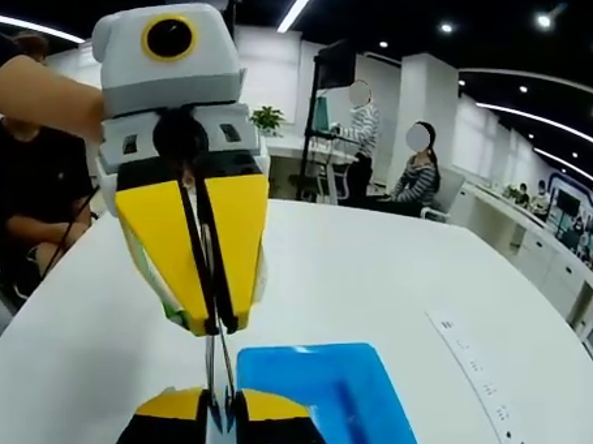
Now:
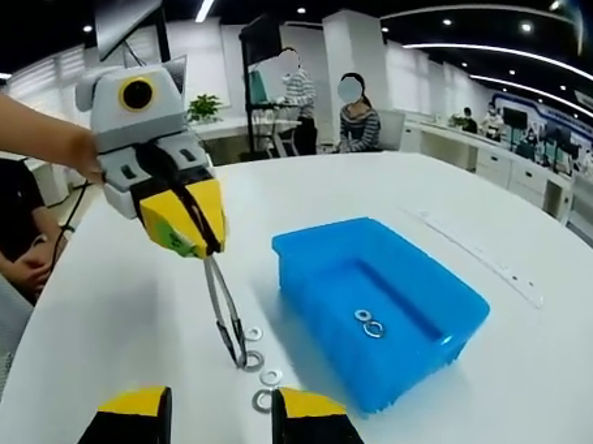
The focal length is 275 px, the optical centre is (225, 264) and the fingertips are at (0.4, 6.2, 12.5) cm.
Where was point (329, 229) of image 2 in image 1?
[318, 351]
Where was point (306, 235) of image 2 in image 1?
[286, 354]
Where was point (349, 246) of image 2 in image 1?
[338, 370]
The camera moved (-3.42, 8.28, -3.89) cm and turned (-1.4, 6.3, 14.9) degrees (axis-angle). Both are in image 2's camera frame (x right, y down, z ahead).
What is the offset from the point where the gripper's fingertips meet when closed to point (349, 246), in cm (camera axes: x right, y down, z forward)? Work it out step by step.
In image 1: (338, 370)
Lens distortion: too large to triangulate
Depth ≈ 26.9 cm
Right of the camera ≈ 13.1 cm
Down from the camera ≈ -1.9 cm
From the fingertips = (right, down, depth) − fingertips = (13.1, -1.9, 26.9) − (0.4, 6.2, 12.5) = (12.7, -8.1, 14.4) cm
Is that point where the fingertips would close? no
